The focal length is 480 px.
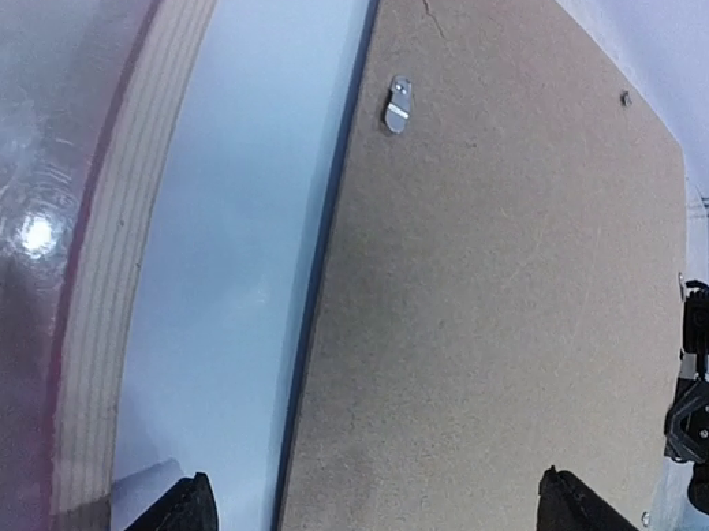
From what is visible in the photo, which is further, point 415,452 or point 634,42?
point 634,42

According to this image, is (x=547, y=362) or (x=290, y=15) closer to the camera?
(x=290, y=15)

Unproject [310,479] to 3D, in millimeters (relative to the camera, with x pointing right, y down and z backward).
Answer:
(-14, 65, -138)

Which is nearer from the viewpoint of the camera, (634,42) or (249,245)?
(249,245)

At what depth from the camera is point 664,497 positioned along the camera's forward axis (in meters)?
0.477

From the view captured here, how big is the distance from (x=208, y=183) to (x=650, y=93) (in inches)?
22.59

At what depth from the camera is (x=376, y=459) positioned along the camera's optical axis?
5.96 inches

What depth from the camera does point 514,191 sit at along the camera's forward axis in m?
0.200

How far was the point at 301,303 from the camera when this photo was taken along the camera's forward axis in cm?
14.7

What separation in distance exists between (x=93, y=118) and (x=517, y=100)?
7.05 inches

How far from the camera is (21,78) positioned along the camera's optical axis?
94 millimetres

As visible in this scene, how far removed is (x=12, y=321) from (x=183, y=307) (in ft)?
0.150

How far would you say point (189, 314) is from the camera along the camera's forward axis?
0.405ft

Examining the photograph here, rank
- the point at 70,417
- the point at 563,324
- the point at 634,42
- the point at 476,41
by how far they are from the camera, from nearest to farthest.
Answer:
1. the point at 70,417
2. the point at 476,41
3. the point at 563,324
4. the point at 634,42

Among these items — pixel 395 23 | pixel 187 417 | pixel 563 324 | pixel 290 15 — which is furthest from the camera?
pixel 563 324

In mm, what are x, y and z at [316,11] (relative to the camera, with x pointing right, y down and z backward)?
(-14, -90, -155)

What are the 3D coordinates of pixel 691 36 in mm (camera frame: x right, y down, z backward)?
(360, -247, -388)

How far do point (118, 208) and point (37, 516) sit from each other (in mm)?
82

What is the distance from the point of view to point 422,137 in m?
0.173

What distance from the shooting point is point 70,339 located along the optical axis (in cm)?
10.2

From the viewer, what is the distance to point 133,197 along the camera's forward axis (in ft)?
0.376

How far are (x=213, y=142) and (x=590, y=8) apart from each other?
0.391 meters

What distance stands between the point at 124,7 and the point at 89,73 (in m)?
0.023
